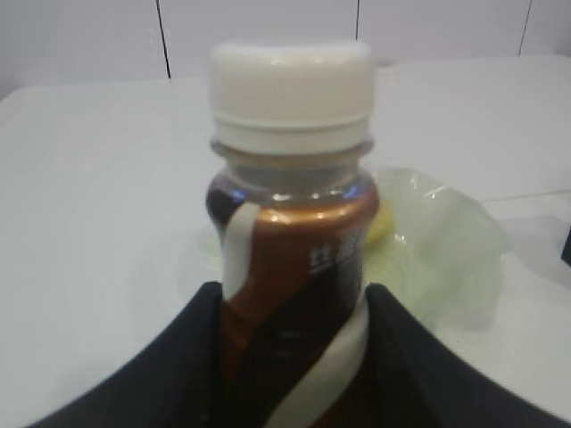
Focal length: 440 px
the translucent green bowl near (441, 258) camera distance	35 cm
